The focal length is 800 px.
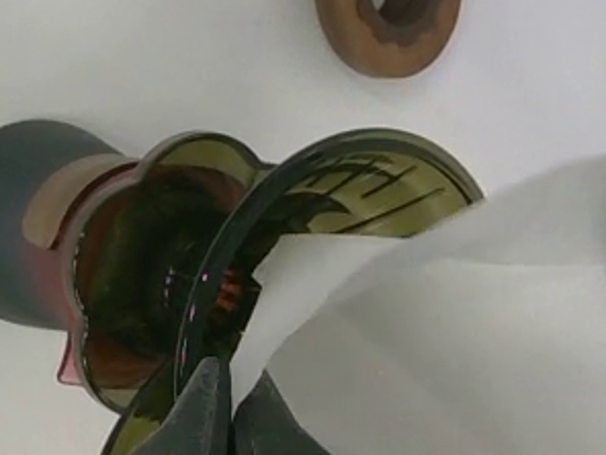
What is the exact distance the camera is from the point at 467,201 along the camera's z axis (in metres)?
0.21

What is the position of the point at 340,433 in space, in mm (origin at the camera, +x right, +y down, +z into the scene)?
(8, 44, 170)

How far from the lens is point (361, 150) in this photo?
188 mm

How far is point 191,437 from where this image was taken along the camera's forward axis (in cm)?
10.0

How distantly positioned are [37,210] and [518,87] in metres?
0.37

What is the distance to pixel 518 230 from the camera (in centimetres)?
17.1

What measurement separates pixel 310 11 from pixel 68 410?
0.24 meters

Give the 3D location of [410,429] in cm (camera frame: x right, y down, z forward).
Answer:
(2.3, 4.4, 17.4)

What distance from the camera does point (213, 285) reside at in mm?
170

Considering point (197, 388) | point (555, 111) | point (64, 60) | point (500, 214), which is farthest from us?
point (555, 111)

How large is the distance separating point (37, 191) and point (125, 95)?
0.10 metres

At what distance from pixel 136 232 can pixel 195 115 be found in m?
0.17

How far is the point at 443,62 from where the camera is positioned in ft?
1.64

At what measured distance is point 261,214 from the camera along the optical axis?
17.7 centimetres

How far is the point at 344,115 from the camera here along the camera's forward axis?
0.46m

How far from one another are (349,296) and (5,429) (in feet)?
0.80

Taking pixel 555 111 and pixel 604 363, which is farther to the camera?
pixel 555 111

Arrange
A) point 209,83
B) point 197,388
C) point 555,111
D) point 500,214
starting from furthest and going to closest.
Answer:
point 555,111 → point 209,83 → point 500,214 → point 197,388

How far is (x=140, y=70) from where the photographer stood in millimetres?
373

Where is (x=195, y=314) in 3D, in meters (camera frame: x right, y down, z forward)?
(-0.023, 0.019, 0.171)

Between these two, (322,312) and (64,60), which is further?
(64,60)

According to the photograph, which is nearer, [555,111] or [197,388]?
[197,388]

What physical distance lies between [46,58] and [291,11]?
0.449 feet
